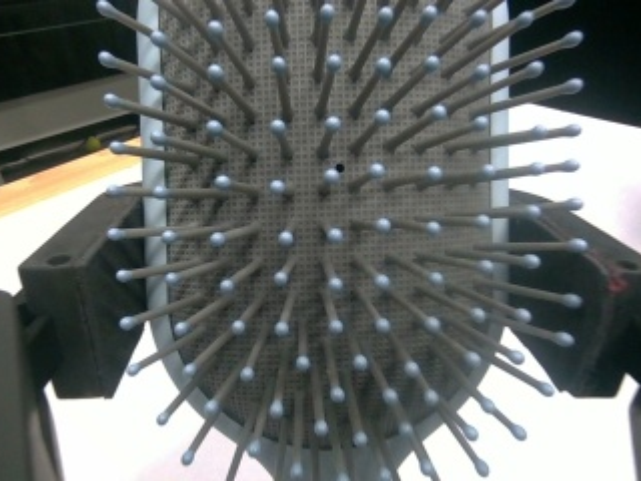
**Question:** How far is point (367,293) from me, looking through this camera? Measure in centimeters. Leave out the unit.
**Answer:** 9.3

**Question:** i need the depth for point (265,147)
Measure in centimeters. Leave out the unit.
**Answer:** 9.1

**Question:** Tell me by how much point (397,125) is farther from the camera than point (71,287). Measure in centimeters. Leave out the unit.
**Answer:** 2.5

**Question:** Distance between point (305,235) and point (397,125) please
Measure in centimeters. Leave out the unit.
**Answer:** 3.0

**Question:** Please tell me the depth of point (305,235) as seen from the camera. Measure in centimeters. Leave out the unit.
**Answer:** 9.2

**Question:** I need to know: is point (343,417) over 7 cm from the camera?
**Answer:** Yes

